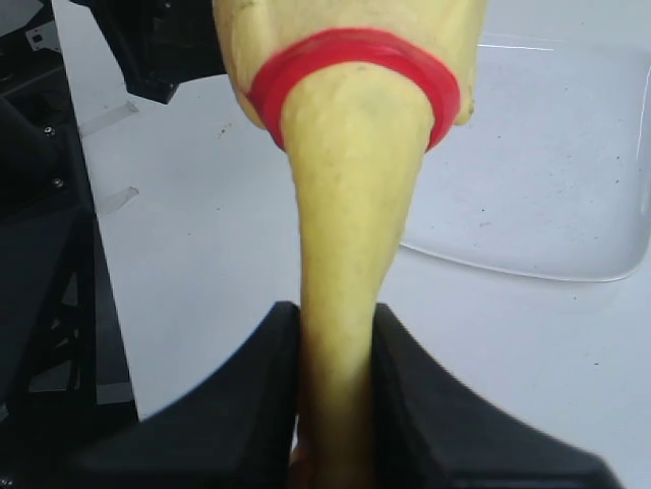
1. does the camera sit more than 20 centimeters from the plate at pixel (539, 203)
yes
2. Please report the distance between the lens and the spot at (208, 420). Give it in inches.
approx. 2.6 inches
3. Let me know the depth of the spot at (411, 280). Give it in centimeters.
approx. 38.1 centimeters
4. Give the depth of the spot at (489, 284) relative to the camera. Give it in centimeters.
approx. 37.1 centimeters
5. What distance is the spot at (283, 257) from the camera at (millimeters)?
approx. 407 millimeters
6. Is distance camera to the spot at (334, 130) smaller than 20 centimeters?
yes
